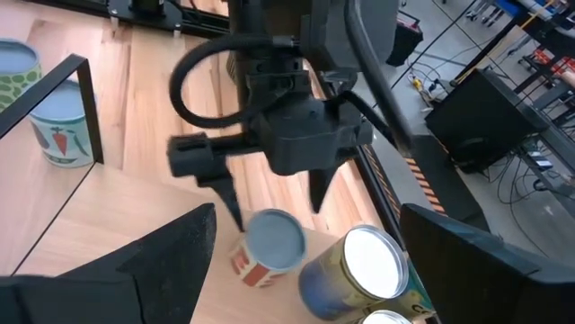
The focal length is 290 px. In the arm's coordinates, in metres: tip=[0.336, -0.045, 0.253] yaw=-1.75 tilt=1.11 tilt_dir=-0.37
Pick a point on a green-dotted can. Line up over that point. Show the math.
Green-dotted can: pixel (21, 73)
Where the gripper would land: below the picture
Gap right in the picture ~ -0.269 m
Gap up in the picture ~ 0.249 m
Picture right, in the arm's axes = (cos(yaw), sin(yaw)) = (cos(-1.75), sin(-1.75)) = (-0.178, -0.984)
Picture up, in the arm's axes = (-sin(yaw), cos(yaw)) = (0.984, -0.178)
Move = gap right * picture right + gap up * picture up = -0.269 * (-0.178, -0.984) + 0.249 * (0.984, -0.178) = (0.293, 0.220) m
New position = tip + move = (0.336, -0.045) + (0.293, 0.220) = (0.629, 0.175) m
Distance to move = sqrt(0.293**2 + 0.220**2) = 0.366 m
Lined up before moving (within 0.02 m)? 0.366 >= 0.02, so no
